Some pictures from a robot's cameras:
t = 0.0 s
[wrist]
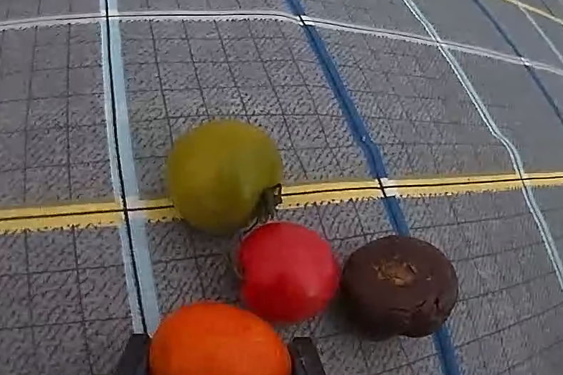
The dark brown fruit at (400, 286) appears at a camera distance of 126 millimetres.
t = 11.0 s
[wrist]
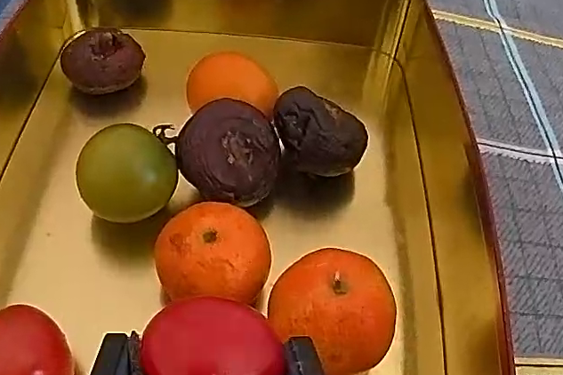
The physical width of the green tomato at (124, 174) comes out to 35 millimetres.
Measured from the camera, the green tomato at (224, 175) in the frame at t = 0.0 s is 126 millimetres away.
